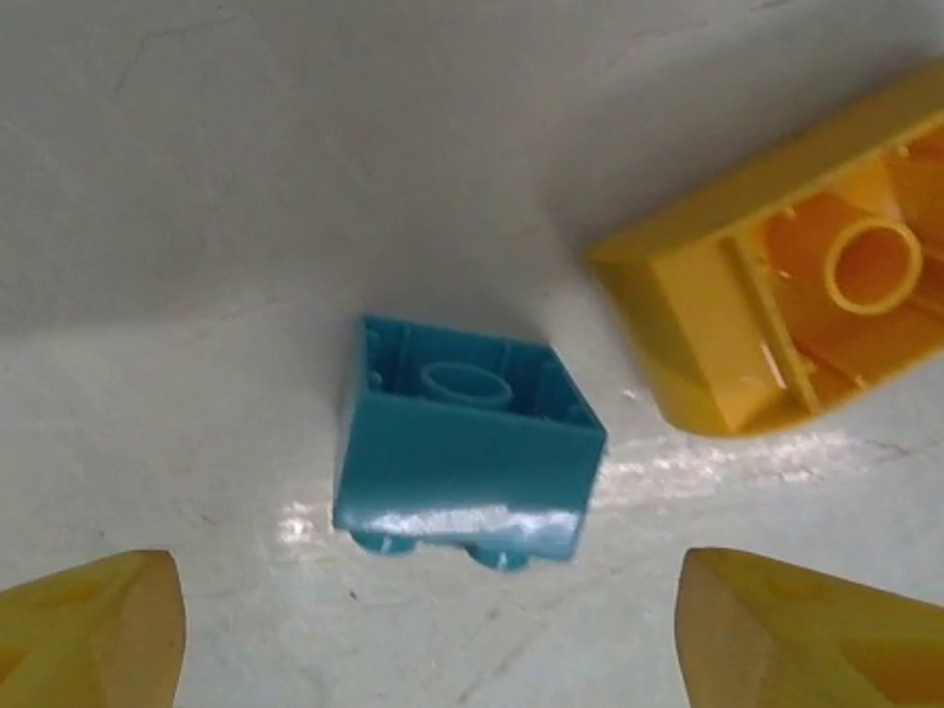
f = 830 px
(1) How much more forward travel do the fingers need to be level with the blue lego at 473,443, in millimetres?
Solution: 14 mm.
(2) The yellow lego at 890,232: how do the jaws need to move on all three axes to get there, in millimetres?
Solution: Right by 61 mm, up by 30 mm, forward by 33 mm.
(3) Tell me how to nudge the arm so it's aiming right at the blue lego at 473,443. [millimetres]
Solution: Right by 5 mm, up by 10 mm.
